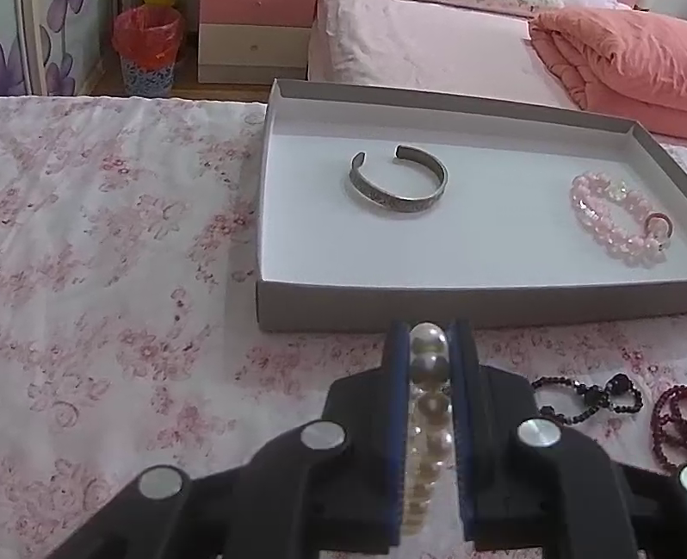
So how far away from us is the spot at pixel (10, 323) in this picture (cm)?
23.5 cm.
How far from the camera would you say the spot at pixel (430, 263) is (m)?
0.303 m.
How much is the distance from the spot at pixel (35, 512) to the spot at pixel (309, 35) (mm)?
1918 mm.
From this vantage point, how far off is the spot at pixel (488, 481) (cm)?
7.0 cm.
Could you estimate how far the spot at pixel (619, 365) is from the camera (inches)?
10.3 in.
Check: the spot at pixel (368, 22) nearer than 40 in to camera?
No.
